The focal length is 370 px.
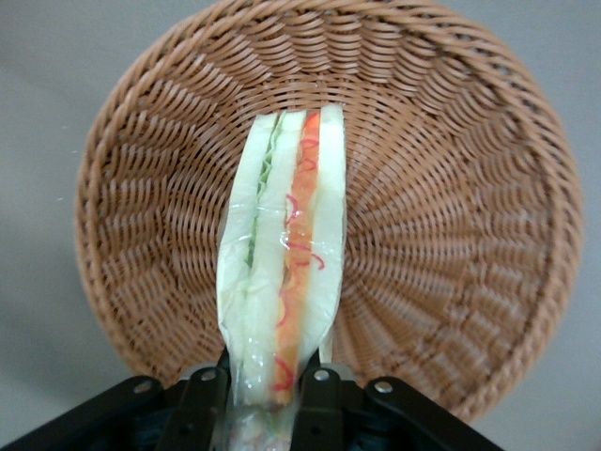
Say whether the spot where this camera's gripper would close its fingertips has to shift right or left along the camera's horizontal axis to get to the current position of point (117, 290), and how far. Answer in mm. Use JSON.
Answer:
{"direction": "left", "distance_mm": 109}

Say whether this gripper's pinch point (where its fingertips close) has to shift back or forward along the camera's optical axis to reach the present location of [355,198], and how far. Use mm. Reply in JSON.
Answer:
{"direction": "forward", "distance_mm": 81}

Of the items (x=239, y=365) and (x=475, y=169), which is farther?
(x=475, y=169)

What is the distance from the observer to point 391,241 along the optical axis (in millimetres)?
249

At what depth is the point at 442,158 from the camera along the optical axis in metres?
0.233

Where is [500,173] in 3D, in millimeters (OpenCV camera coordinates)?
(117, -34, 215)

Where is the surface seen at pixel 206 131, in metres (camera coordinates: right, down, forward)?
(-0.064, -0.066, 0.240)

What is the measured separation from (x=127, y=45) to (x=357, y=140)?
0.164 meters

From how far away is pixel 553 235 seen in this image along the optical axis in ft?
0.646

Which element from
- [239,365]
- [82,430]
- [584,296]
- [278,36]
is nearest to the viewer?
[82,430]

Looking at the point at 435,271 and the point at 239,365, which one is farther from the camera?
the point at 435,271

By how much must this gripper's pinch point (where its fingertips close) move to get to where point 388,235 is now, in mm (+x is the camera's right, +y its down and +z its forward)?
(70, -49, 85)

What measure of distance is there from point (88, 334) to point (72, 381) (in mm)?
52

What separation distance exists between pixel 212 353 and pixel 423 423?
20.7 cm

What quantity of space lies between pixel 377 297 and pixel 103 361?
0.771ft

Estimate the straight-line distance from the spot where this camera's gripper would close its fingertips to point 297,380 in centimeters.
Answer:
3.6

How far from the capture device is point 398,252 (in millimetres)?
250

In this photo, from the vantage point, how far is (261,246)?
0.491 ft

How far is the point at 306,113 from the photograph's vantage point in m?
0.193

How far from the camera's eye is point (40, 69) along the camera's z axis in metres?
0.246

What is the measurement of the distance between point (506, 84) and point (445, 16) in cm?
4.5

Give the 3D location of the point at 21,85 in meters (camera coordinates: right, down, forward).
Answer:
(-0.194, -0.100, 0.249)

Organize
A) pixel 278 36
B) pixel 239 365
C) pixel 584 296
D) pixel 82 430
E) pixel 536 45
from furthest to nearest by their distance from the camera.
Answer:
pixel 584 296 > pixel 536 45 > pixel 278 36 > pixel 239 365 > pixel 82 430

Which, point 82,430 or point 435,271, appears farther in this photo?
point 435,271

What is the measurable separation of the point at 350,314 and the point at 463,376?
8.4 cm

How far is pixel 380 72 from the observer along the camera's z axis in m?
0.216

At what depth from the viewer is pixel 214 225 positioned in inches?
10.02
